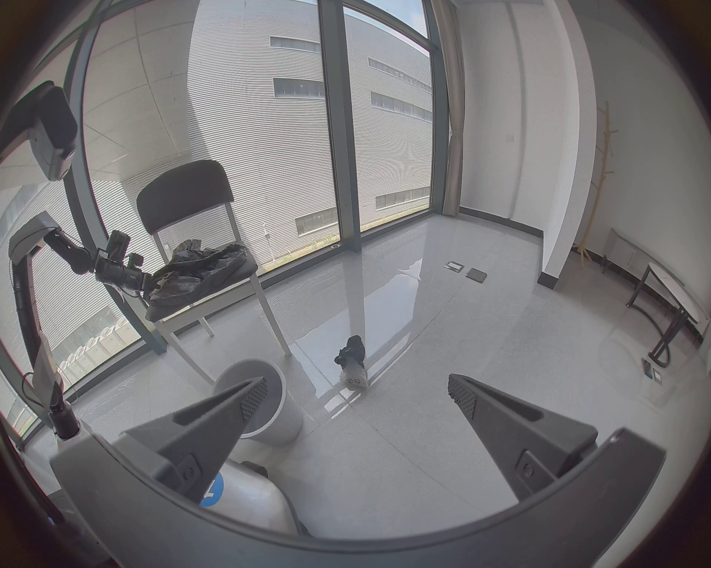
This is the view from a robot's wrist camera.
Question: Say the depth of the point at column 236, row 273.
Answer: 0.499 m

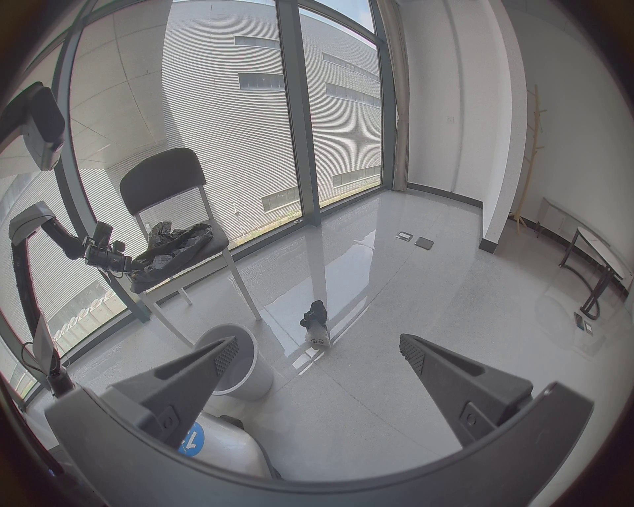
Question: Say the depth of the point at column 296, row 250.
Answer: 1.230 m

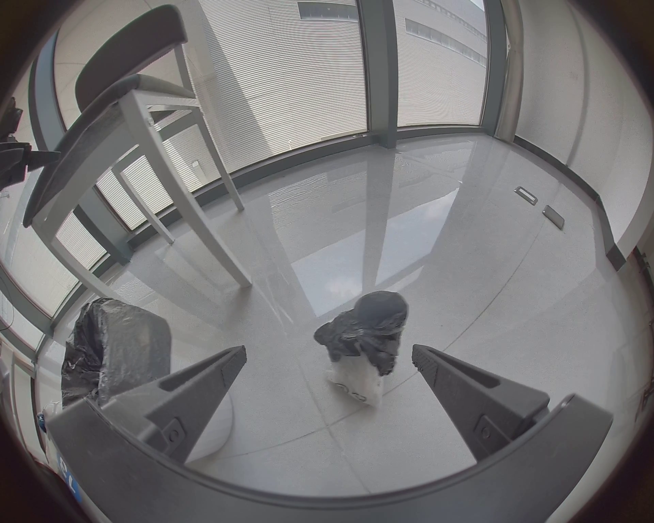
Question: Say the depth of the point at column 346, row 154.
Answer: 0.816 m

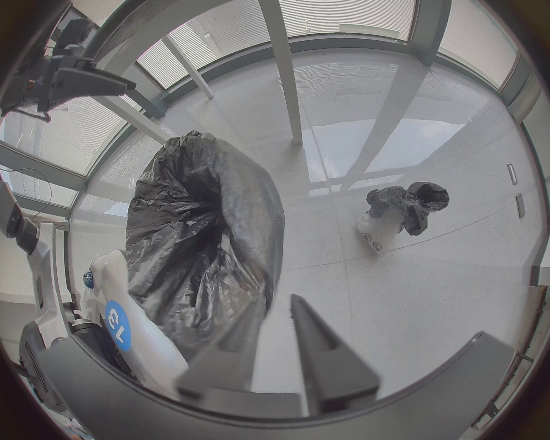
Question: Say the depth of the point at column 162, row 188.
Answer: 0.181 m

